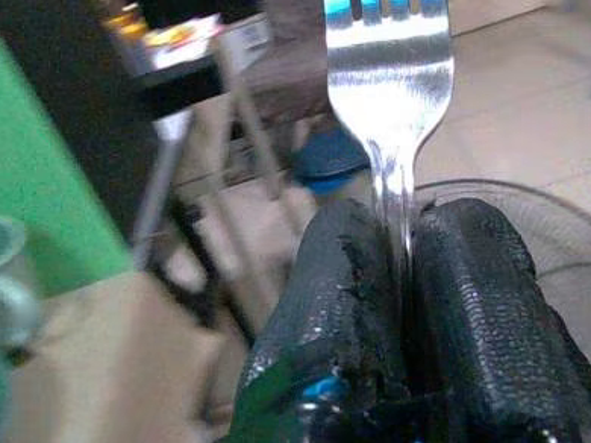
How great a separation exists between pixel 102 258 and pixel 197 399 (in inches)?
5.47

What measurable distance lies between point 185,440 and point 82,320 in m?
0.121

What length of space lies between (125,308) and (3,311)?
83mm

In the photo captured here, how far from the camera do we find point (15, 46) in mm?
454

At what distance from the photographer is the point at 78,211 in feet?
1.612

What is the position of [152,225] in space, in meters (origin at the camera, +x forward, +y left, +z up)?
(0.585, 0.132, -0.003)

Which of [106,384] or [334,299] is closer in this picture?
[334,299]

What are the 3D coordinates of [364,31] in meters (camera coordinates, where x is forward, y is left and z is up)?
(0.116, -0.013, 0.037)

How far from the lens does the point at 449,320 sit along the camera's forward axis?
0.067 m

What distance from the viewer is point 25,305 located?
46.3 cm

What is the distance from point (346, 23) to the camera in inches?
4.63

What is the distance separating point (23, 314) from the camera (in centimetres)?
46.2

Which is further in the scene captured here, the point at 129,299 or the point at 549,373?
the point at 129,299

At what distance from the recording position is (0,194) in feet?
1.576

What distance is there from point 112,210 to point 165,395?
155mm

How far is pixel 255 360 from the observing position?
0.066 meters

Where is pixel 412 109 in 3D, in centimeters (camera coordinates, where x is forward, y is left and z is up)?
(10.9, -2.1, 2.0)

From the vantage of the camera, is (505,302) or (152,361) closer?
(505,302)

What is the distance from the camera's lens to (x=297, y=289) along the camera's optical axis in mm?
72

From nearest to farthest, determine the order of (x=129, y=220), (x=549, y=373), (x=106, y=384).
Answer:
(x=549, y=373), (x=106, y=384), (x=129, y=220)

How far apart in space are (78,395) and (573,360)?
41.8 cm

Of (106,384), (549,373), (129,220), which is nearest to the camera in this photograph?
(549,373)

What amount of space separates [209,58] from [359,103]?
0.792 m
